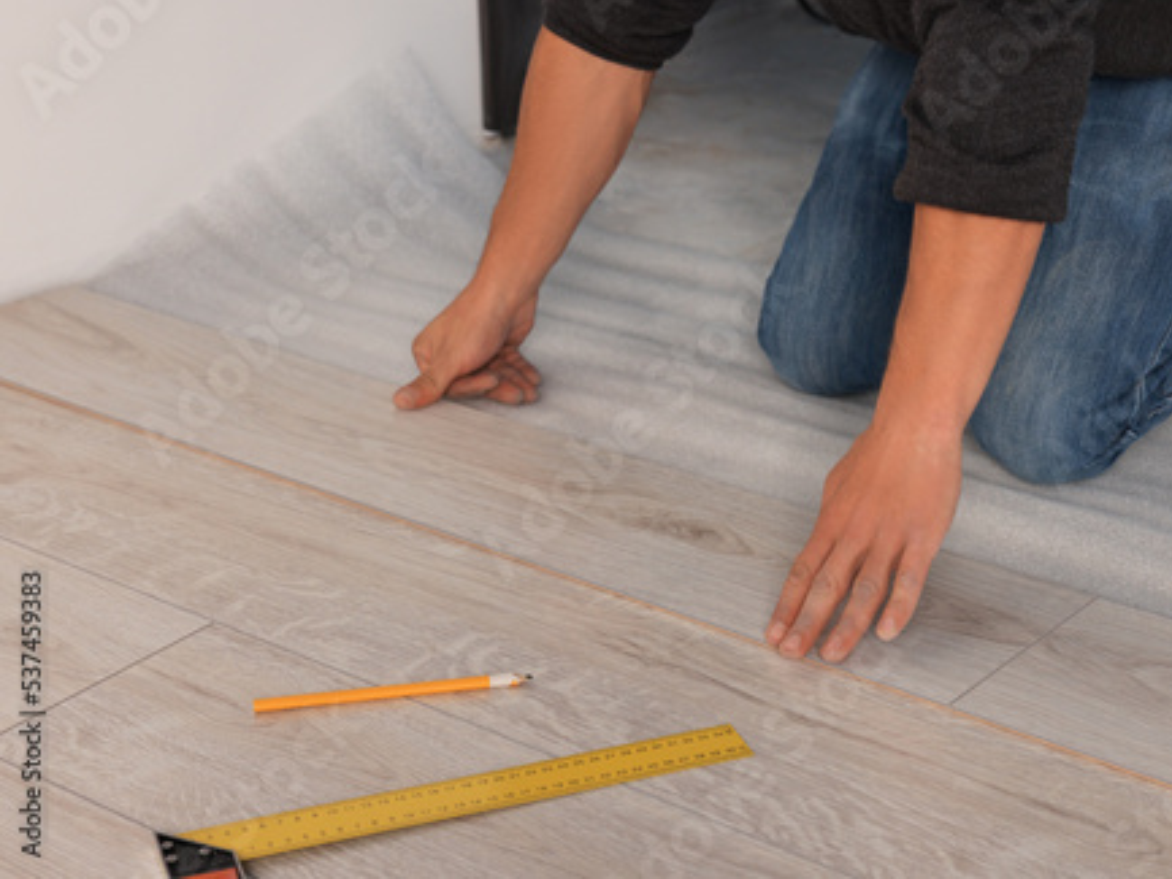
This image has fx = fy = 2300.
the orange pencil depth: 1.23 metres.
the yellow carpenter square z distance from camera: 1.16 metres.
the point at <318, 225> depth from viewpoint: 1.83 metres.
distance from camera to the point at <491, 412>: 1.54 metres.
